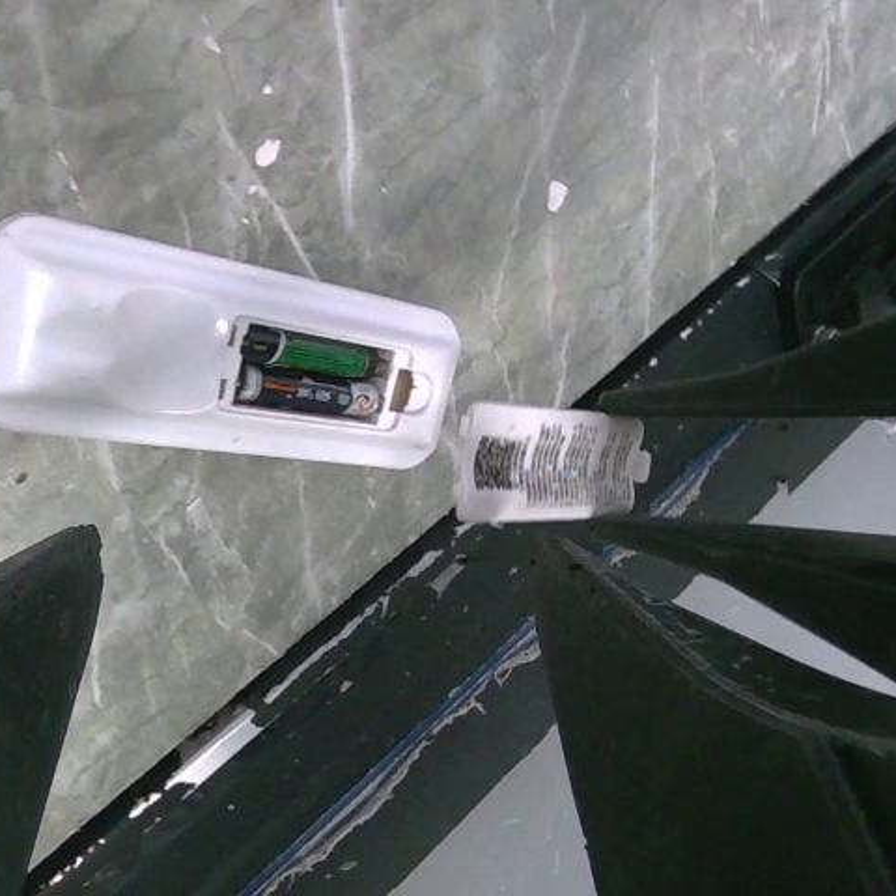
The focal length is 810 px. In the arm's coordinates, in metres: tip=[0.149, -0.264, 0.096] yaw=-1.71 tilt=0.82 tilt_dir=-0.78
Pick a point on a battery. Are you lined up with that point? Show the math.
Battery: at (329, 396)
Going straight down, the gripper lands at: (156, 448)
Error right in the picture ≈ 0.042 m
Error up in the picture ≈ 0.013 m
Picture right, in the arm's axes = (cos(yaw), sin(yaw)) = (cos(-1.71), sin(-1.71)) = (-0.139, -0.990)
Picture up, in the arm's axes = (-sin(yaw), cos(yaw)) = (0.990, -0.139)
Move = error right × picture right + error up × picture up = 0.042 × (-0.139, -0.990) + 0.013 × (0.990, -0.139) = (0.007, -0.043) m
Goal = tip + move = (0.149, -0.264) + (0.007, -0.043) = (0.156, -0.307) m
Distance to move = √(0.007² + (-0.043)²) = 0.044 m
Lined up (within 0.02 m)? 0.044 ≥ 0.02, so no
